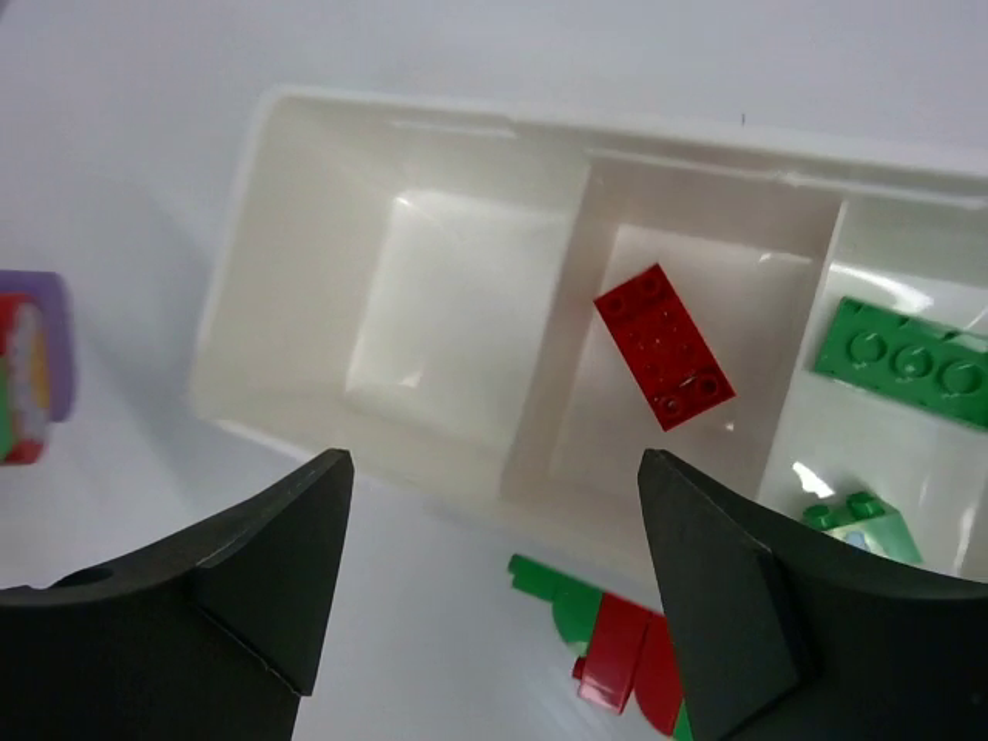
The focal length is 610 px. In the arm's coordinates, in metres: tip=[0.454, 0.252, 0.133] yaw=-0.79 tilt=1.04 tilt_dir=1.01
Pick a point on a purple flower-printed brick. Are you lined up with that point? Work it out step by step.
Purple flower-printed brick: pixel (47, 286)
Spot straight below the gripper: (609, 464)
Gap right in the image ≈ -0.195 m
Gap up in the image ≈ 0.071 m
Image right, in the arm's axes = (cos(yaw), sin(yaw)) = (cos(-0.79), sin(-0.79)) = (0.704, -0.710)
Image up, in the arm's axes = (-sin(yaw), cos(yaw)) = (0.710, 0.704)
Move = gap right × image right + gap up × image up = -0.195 × (0.704, -0.710) + 0.071 × (0.710, 0.704) = (-0.087, 0.188) m
Target = tip + move = (0.454, 0.252) + (-0.087, 0.188) = (0.367, 0.440) m
Distance to move = √((-0.087)² + 0.188²) = 0.207 m
Lined up (within 0.02 m)? 0.207 ≥ 0.02, so no
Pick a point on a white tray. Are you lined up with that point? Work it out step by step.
White tray: pixel (399, 317)
Spot straight below the gripper: (609, 464)
Gap right in the image ≈ -0.110 m
Gap up in the image ≈ 0.078 m
Image right, in the arm's axes = (cos(yaw), sin(yaw)) = (cos(-0.79), sin(-0.79)) = (0.704, -0.710)
Image up, in the arm's axes = (-sin(yaw), cos(yaw)) = (0.710, 0.704)
Move = gap right × image right + gap up × image up = -0.110 × (0.704, -0.710) + 0.078 × (0.710, 0.704) = (-0.022, 0.133) m
Target = tip + move = (0.454, 0.252) + (-0.022, 0.133) = (0.432, 0.385) m
Distance to move = √((-0.022)² + 0.133²) = 0.135 m
Lined up (within 0.02 m)? 0.135 ≥ 0.02, so no
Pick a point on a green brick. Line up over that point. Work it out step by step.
Green brick: pixel (914, 362)
Spot straight below the gripper: (609, 464)
Gap right in the image ≈ 0.120 m
Gap up in the image ≈ 0.036 m
Image right, in the arm's axes = (cos(yaw), sin(yaw)) = (cos(-0.79), sin(-0.79)) = (0.704, -0.710)
Image up, in the arm's axes = (-sin(yaw), cos(yaw)) = (0.710, 0.704)
Move = gap right × image right + gap up × image up = 0.120 × (0.704, -0.710) + 0.036 × (0.710, 0.704) = (0.110, -0.060) m
Target = tip + move = (0.454, 0.252) + (0.110, -0.060) = (0.564, 0.192) m
Distance to move = √(0.110² + (-0.060)²) = 0.125 m
Already lined up (within 0.02 m)? 0.125 ≥ 0.02, so no
